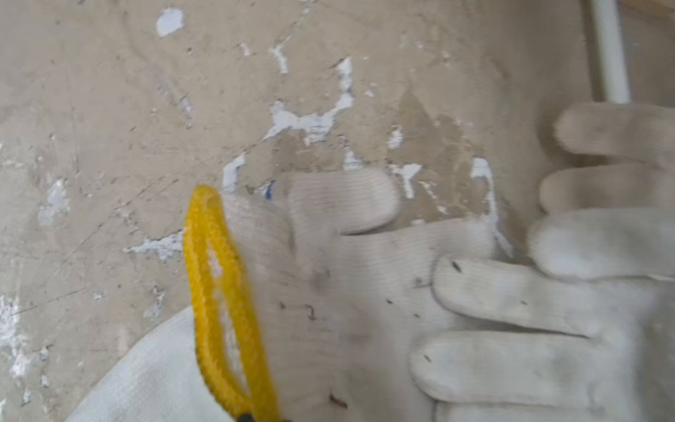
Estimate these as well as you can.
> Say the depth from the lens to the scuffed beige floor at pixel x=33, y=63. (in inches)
roughly 6.4 inches
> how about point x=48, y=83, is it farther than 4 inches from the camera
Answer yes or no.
yes
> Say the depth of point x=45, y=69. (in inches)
roughly 6.5 inches
